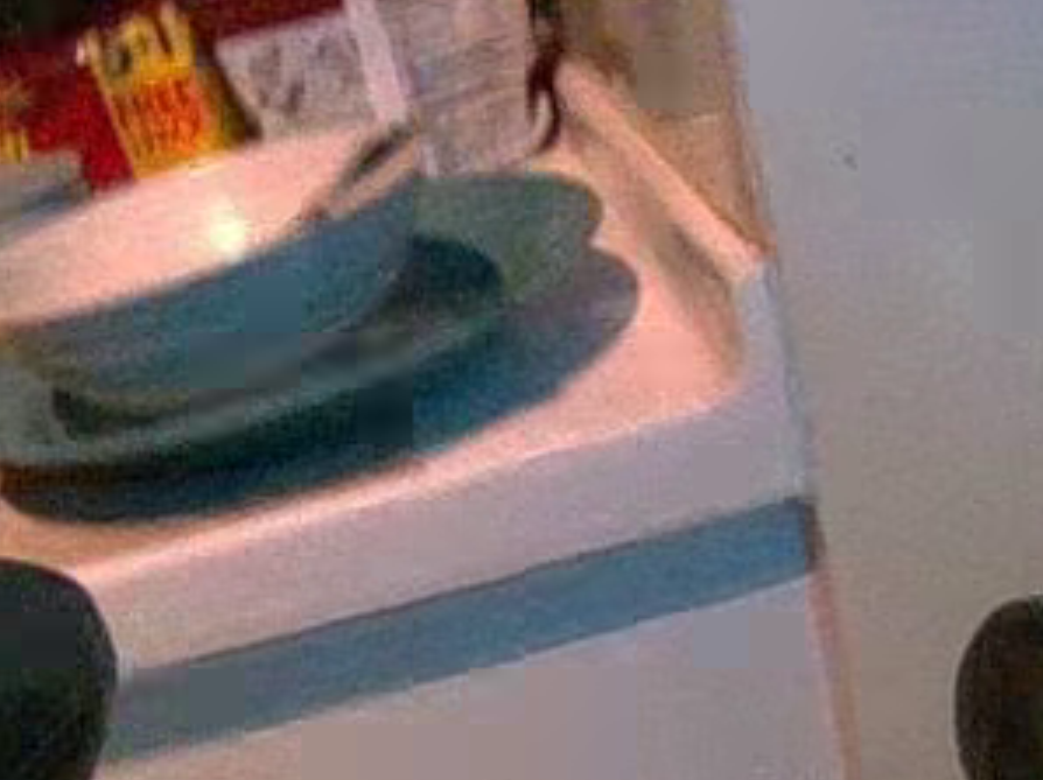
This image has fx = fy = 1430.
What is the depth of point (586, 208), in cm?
45.3
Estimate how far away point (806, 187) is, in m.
0.35
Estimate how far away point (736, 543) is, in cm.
40.9
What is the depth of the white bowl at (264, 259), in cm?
41.2
